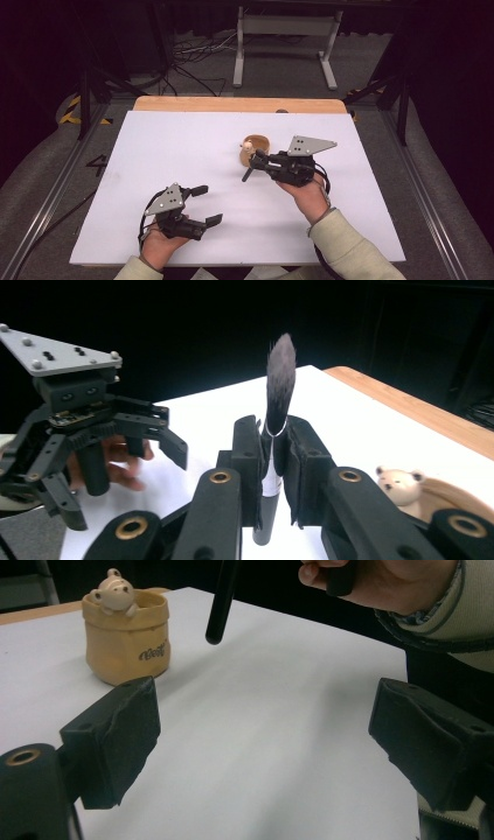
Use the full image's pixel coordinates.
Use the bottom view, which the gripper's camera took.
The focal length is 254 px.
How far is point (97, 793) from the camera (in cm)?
6.8
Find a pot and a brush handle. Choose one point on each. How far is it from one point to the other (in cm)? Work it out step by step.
Pot: at (127, 642), depth: about 23.5 cm
Brush handle: at (219, 604), depth: about 16.0 cm
Difference in the image plane: about 9.4 cm
Depth difference = 23.5 - 16.0 = 7.5 cm
Straight-line distance = sqrt(difference in the image plane^2 + depth difference^2) = sqrt(9.4^2 + 7.5^2) = 12.0 cm
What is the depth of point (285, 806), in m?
0.176
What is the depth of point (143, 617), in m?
0.234
